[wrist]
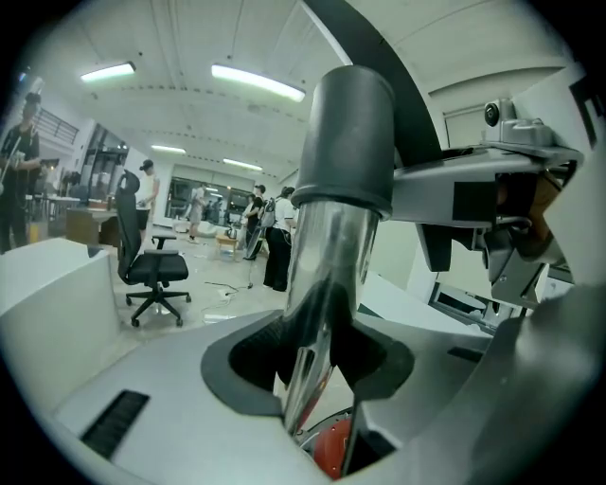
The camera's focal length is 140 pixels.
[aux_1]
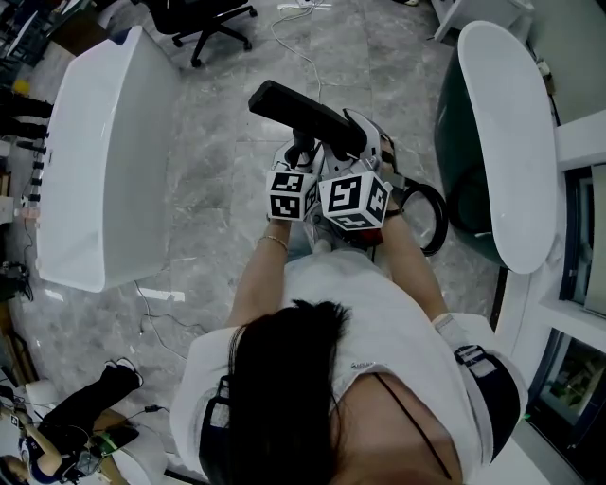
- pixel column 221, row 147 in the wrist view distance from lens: 3.42 metres
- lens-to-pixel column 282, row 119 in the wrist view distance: 2.11 metres
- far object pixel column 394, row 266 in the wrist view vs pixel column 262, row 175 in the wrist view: Pixel column 262, row 175 in the wrist view
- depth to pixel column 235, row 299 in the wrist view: 1.49 metres
